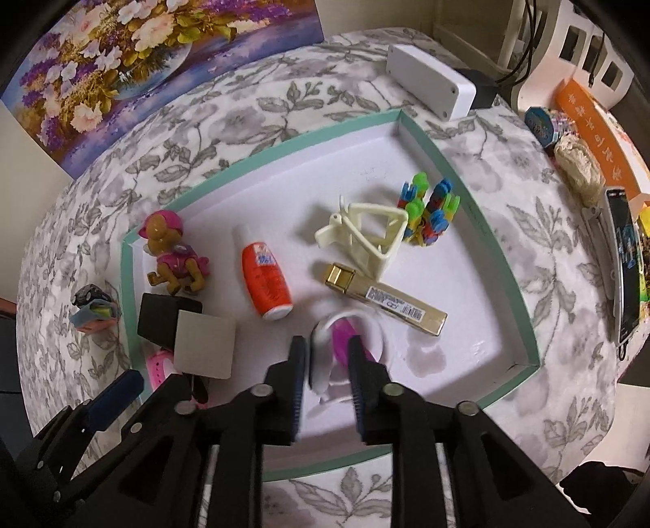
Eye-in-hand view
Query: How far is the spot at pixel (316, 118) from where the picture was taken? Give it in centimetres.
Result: 22.0 cm
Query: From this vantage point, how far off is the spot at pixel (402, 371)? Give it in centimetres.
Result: 15.6 cm
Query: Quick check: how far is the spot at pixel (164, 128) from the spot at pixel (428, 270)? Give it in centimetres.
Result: 39.2 cm
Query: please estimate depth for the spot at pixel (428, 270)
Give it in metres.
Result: 0.169 m
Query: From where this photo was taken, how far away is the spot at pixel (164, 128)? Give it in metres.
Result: 0.265 m
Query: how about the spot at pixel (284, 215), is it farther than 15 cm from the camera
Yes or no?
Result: yes
